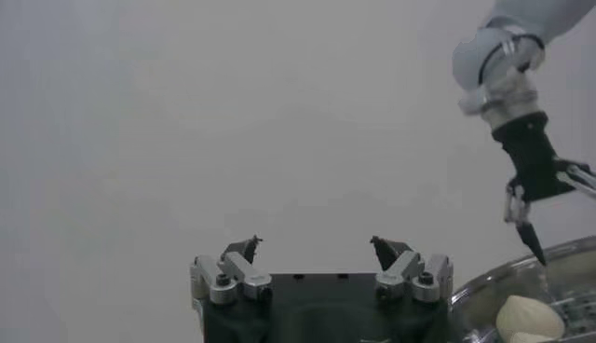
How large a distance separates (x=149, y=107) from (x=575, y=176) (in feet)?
2.64

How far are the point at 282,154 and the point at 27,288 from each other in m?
0.64

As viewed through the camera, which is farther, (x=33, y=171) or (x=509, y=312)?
(x=33, y=171)

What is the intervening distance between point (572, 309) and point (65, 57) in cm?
110.5

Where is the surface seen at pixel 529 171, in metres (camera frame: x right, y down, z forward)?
(0.293, -0.001, 0.387)

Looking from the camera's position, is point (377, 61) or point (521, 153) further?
point (377, 61)

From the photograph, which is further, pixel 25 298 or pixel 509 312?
pixel 25 298

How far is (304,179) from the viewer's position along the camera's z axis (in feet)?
2.37

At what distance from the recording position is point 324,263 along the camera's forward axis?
2.237 ft

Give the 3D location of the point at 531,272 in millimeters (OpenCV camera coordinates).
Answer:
(344, 148, 450)

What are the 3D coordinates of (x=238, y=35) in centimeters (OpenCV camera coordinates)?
(-15.6, -35.0, 78.2)

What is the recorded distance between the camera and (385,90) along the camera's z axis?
30.67 inches

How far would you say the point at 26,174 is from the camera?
0.70 m

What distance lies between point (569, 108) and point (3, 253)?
144.7 cm

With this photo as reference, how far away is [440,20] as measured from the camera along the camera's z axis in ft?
2.73

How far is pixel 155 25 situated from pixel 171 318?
2.289 ft

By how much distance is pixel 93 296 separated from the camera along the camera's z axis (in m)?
0.67

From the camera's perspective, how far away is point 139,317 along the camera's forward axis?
2.174 feet

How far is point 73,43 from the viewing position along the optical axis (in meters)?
0.75

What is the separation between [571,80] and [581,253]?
0.69 m

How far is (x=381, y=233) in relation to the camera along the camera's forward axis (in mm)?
700
